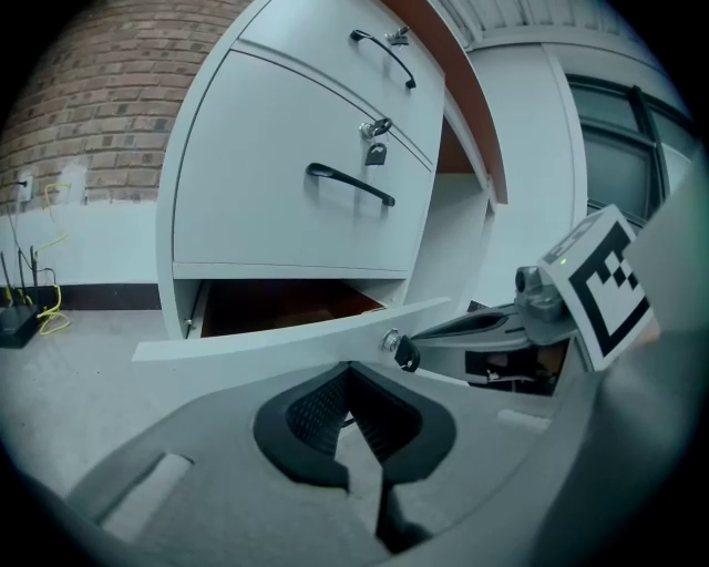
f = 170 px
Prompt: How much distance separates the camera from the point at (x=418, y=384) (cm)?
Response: Roughly 7.1 cm from the viewpoint.

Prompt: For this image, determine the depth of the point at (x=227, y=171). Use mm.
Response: I'd estimate 89 mm.

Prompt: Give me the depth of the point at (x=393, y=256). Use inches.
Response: It's about 9.3 in away.

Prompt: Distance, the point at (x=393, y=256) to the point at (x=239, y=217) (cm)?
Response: I'd say 19.4 cm.

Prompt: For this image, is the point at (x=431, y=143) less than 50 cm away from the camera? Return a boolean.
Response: True

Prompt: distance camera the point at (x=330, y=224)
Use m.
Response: Around 0.156 m.

